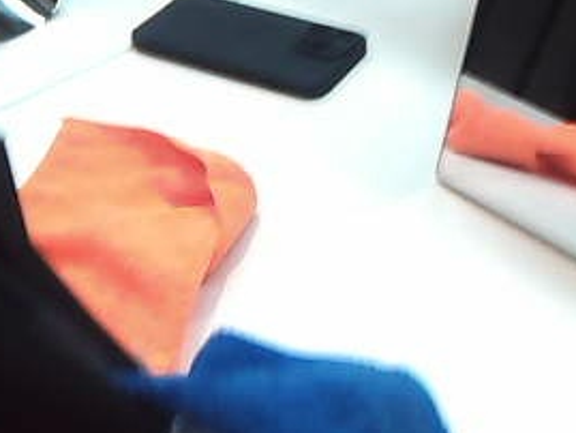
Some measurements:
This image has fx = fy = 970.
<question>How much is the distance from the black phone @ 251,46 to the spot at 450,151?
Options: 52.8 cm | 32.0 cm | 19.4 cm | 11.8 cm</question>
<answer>19.4 cm</answer>
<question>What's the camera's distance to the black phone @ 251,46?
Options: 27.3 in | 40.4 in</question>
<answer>27.3 in</answer>
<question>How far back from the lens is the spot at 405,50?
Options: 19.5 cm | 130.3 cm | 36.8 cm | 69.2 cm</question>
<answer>69.2 cm</answer>
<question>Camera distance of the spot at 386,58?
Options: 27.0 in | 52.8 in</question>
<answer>27.0 in</answer>
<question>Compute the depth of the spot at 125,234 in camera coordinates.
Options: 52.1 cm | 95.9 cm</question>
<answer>52.1 cm</answer>
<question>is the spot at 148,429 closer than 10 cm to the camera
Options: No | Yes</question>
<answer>No</answer>
